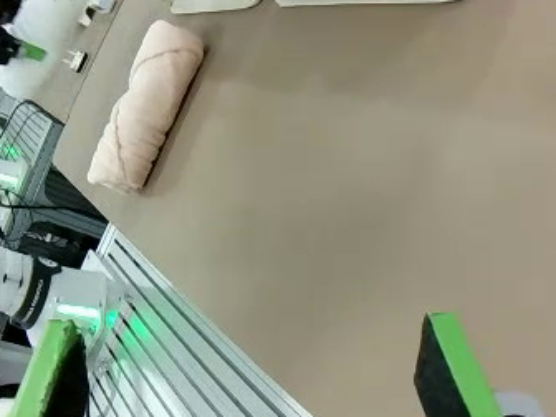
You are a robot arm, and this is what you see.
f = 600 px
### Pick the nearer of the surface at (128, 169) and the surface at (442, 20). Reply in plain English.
Comparing the surface at (128, 169) with the surface at (442, 20), the nearer to the camera is the surface at (442, 20).

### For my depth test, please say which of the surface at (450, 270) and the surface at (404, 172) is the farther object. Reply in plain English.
Ranking the surface at (450, 270) and the surface at (404, 172) by depth, the farther comes out as the surface at (404, 172).

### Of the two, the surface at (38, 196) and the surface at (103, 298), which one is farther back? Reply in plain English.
Comparing the surface at (103, 298) and the surface at (38, 196), the more distant object is the surface at (38, 196).

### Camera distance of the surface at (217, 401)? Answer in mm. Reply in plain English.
The surface at (217, 401) is at a depth of 725 millimetres.

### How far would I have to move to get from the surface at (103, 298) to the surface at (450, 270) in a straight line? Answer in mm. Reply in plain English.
The Euclidean distance from the surface at (103, 298) to the surface at (450, 270) measures 811 millimetres.

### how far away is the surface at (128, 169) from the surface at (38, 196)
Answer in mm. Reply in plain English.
The Euclidean distance from the surface at (38, 196) to the surface at (128, 169) measures 1507 millimetres.

